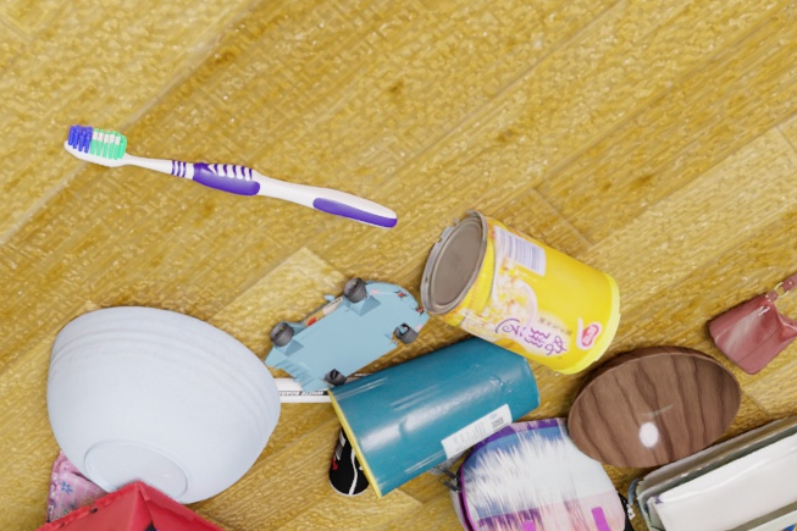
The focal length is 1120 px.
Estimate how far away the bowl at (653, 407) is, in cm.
77.8
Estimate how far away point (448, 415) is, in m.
0.68
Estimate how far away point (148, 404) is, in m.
0.68
